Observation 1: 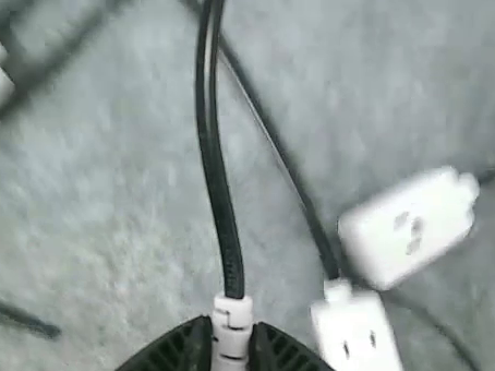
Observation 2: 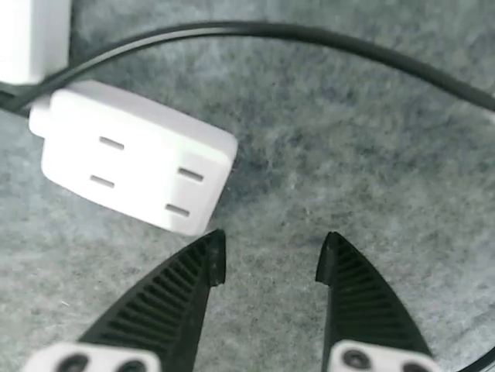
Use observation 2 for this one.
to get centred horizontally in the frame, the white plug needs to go right.
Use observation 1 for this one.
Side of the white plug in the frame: right.
